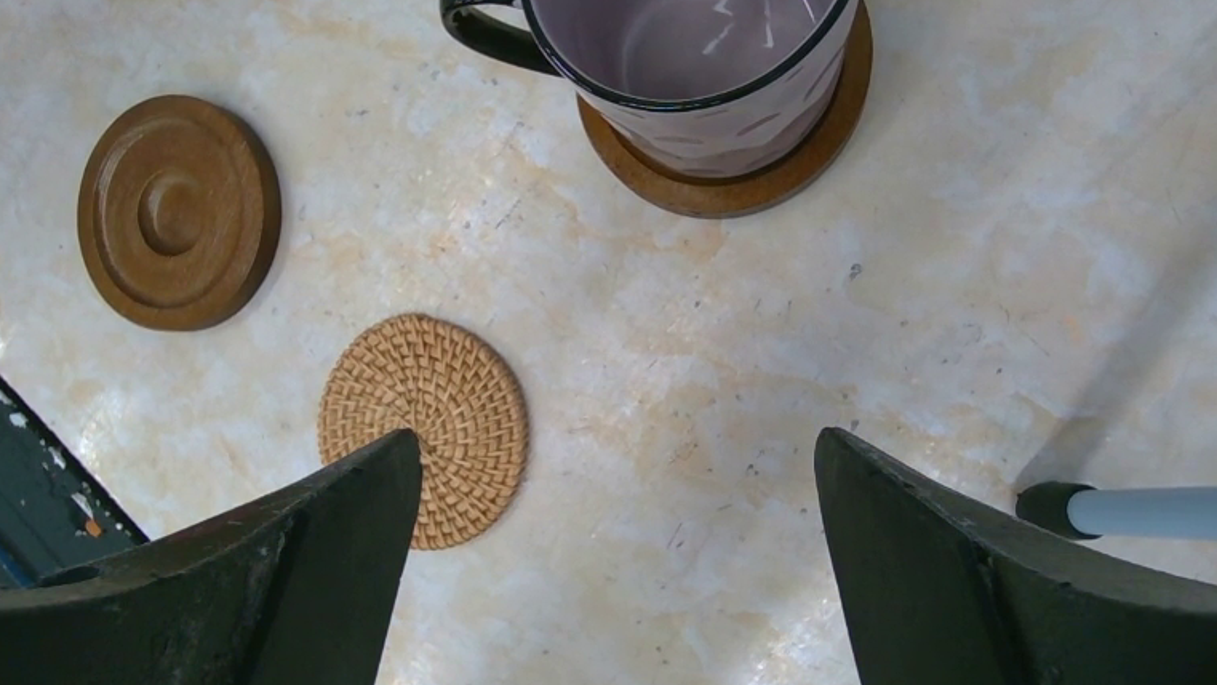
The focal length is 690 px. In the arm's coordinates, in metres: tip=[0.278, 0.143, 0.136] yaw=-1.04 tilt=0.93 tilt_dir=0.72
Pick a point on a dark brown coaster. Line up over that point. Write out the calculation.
Dark brown coaster: pixel (179, 199)
Where the gripper would land: (697, 414)
Gap right in the picture ~ -0.243 m
Gap up in the picture ~ 0.095 m
Picture right, in the arm's axes = (cos(yaw), sin(yaw)) = (cos(-1.04), sin(-1.04)) = (0.506, -0.862)
Picture up, in the arm's axes = (-sin(yaw), cos(yaw)) = (0.862, 0.506)
Move = gap right * picture right + gap up * picture up = -0.243 * (0.506, -0.862) + 0.095 * (0.862, 0.506) = (-0.041, 0.258) m
New position = tip + move = (0.278, 0.143) + (-0.041, 0.258) = (0.237, 0.401) m
Length of the move = sqrt((-0.041)**2 + 0.258**2) = 0.261 m
Lined up to begin with (within 0.02 m)? 0.261 >= 0.02, so no
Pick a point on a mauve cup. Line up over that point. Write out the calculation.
Mauve cup: pixel (693, 44)
Where the gripper would land: (697, 414)
Gap right in the picture ~ 0.001 m
Gap up in the picture ~ 0.138 m
Picture right, in the arm's axes = (cos(yaw), sin(yaw)) = (cos(-1.04), sin(-1.04)) = (0.506, -0.862)
Picture up, in the arm's axes = (-sin(yaw), cos(yaw)) = (0.862, 0.506)
Move = gap right * picture right + gap up * picture up = 0.001 * (0.506, -0.862) + 0.138 * (0.862, 0.506) = (0.119, 0.069) m
New position = tip + move = (0.278, 0.143) + (0.119, 0.069) = (0.397, 0.212) m
Length of the move = sqrt(0.119**2 + 0.069**2) = 0.138 m
Lined up to begin with (within 0.02 m)? 0.138 >= 0.02, so no
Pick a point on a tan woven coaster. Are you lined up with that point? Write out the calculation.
Tan woven coaster: pixel (421, 376)
Where the gripper would land: (697, 414)
Gap right in the picture ~ -0.117 m
Gap up in the picture ~ 0.013 m
Picture right, in the arm's axes = (cos(yaw), sin(yaw)) = (cos(-1.04), sin(-1.04)) = (0.506, -0.862)
Picture up, in the arm's axes = (-sin(yaw), cos(yaw)) = (0.862, 0.506)
Move = gap right * picture right + gap up * picture up = -0.117 * (0.506, -0.862) + 0.013 * (0.862, 0.506) = (-0.048, 0.107) m
New position = tip + move = (0.278, 0.143) + (-0.048, 0.107) = (0.230, 0.250) m
Length of the move = sqrt((-0.048)**2 + 0.107**2) = 0.117 m
Lined up (within 0.02 m)? 0.117 >= 0.02, so no
